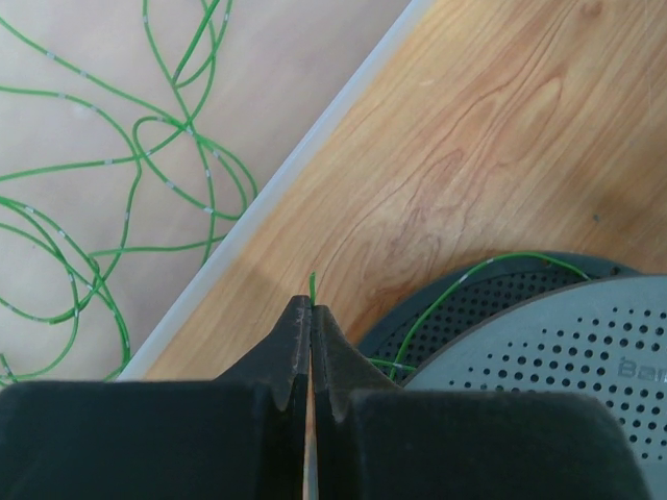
Quick one: depth of the surface at 488,43 (millimetres)?
About 192 mm
distance camera the surface at 70,325
I need it in millimetres.
About 183 mm
I'd like the distance from the camera to the surface at 642,91. I need it in millimetres.
About 198 mm
Estimate depth: the surface at 158,230. I need it in millimetres.
About 183 mm
Please tell me the depth of the surface at 238,342 as seen from the camera. I need it in millimetres.
About 192 mm
